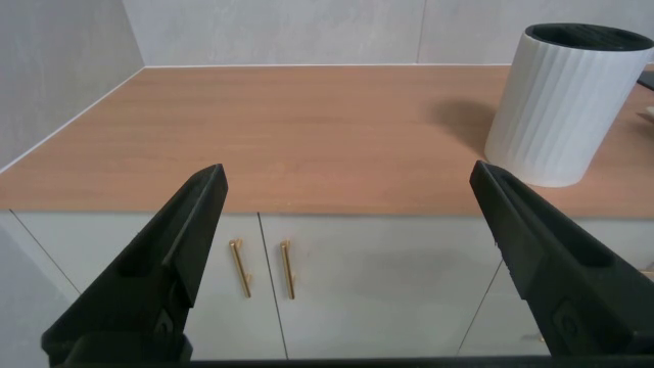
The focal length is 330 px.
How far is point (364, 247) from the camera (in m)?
0.535
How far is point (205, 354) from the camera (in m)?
0.814
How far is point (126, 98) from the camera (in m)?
0.793
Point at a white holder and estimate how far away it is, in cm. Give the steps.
Position in the image: (562, 102)
Edges: (511, 67), (611, 124)
Apparent span = √((611 - 511)² + (124 - 67)²) = 115 px
Actual span ≈ 14.9 cm
Depth = focal length × actual span / apparent span = 330 × 14.9 / 115 = 42.8 cm
